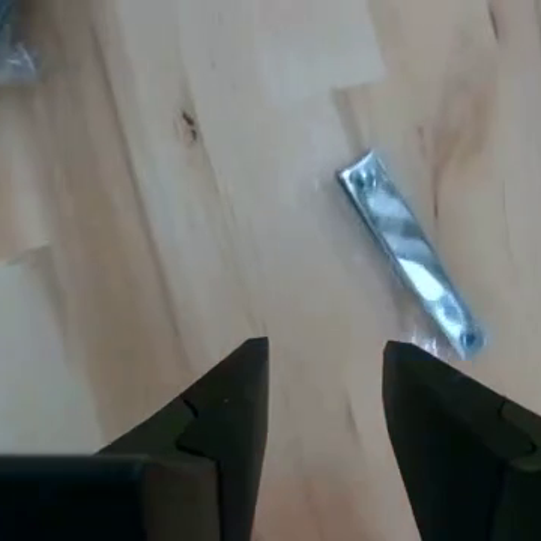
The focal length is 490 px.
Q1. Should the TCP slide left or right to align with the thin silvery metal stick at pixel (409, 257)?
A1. For the thin silvery metal stick at pixel (409, 257), it's right.

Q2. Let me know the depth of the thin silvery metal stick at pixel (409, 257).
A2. Depth: 17.5 centimeters.

